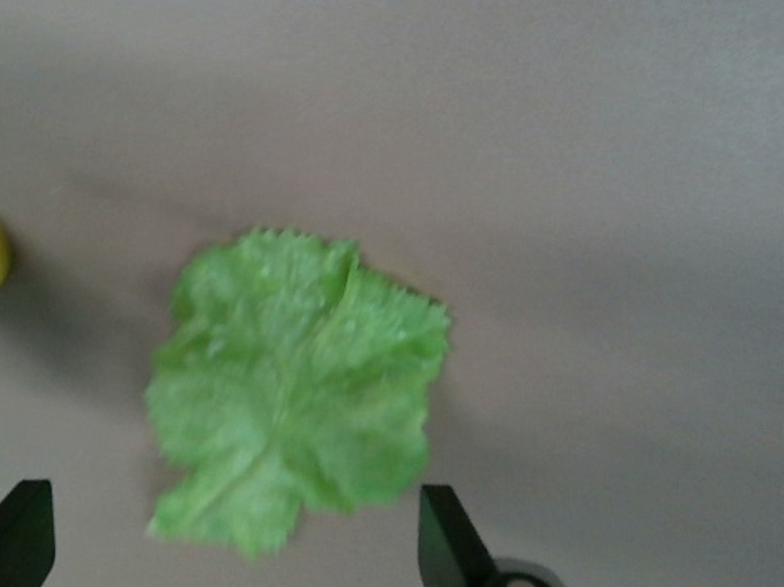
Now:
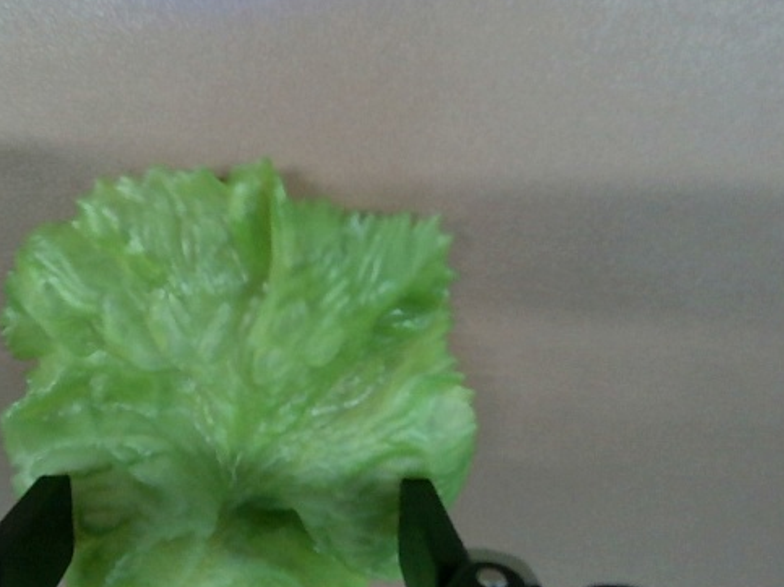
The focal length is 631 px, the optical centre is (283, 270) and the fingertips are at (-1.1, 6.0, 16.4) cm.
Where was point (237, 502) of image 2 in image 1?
[281, 437]
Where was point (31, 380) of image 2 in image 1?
[177, 332]
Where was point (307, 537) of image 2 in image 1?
[321, 469]
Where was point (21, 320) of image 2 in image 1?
[184, 296]
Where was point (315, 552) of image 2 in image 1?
[324, 480]
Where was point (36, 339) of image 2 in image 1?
[189, 309]
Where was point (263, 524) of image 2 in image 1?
[294, 455]
